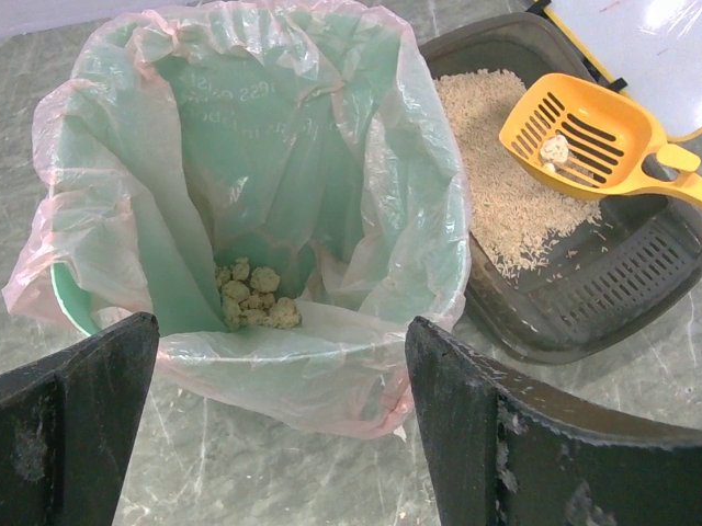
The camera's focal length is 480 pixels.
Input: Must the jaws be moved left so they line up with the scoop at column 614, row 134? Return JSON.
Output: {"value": false}
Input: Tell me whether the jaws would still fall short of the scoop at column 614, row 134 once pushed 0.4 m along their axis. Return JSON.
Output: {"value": false}
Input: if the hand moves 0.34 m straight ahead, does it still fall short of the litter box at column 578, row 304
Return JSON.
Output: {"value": false}
